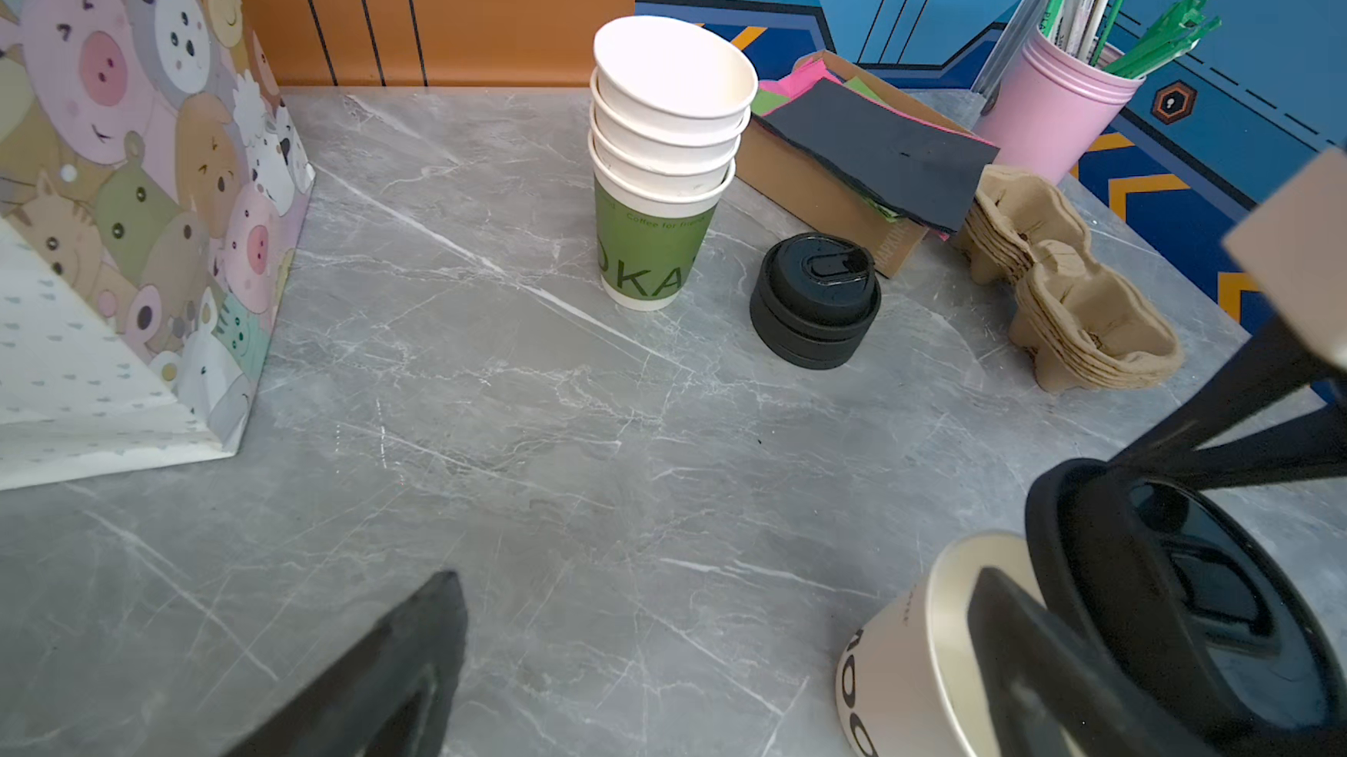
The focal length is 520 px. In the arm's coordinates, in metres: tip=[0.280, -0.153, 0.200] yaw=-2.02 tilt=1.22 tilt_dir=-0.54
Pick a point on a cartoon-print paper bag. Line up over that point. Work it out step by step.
Cartoon-print paper bag: pixel (156, 173)
Going straight down, the gripper lands at: (612, 728)
Offset right in the image ≈ -0.213 m
Offset up in the image ≈ 0.152 m
Image right, in the arm's axes = (cos(yaw), sin(yaw)) = (cos(-2.02), sin(-2.02)) = (-0.434, -0.901)
Image up, in the arm's axes = (-sin(yaw), cos(yaw)) = (0.901, -0.434)
Move = offset right × image right + offset up × image up = -0.213 × (-0.434, -0.901) + 0.152 × (0.901, -0.434) = (0.229, 0.126) m
Target = tip + move = (0.280, -0.153) + (0.229, 0.126) = (0.509, -0.027) m
Distance to move = √(0.229² + 0.126²) = 0.261 m
Lined up to begin with (within 0.02 m)? 0.261 ≥ 0.02, so no
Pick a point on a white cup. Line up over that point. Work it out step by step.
White cup: pixel (679, 80)
Going straight down, the gripper lands at: (612, 728)
Offset right in the image ≈ -0.011 m, after correcting for the viewing angle (in raw pixels, the point is right of the landing spot)
Offset up in the image ≈ 0.253 m
Image right, in the arm's axes = (cos(yaw), sin(yaw)) = (cos(-2.02), sin(-2.02)) = (-0.434, -0.901)
Image up, in the arm's axes = (-sin(yaw), cos(yaw)) = (0.901, -0.434)
Move = offset right × image right + offset up × image up = -0.011 × (-0.434, -0.901) + 0.253 × (0.901, -0.434) = (0.233, -0.100) m
Target = tip + move = (0.280, -0.153) + (0.233, -0.100) = (0.513, -0.253) m
Distance to move = √(0.233² + (-0.100)²) = 0.254 m
Lined up to begin with (within 0.02 m)? 0.254 ≥ 0.02, so no
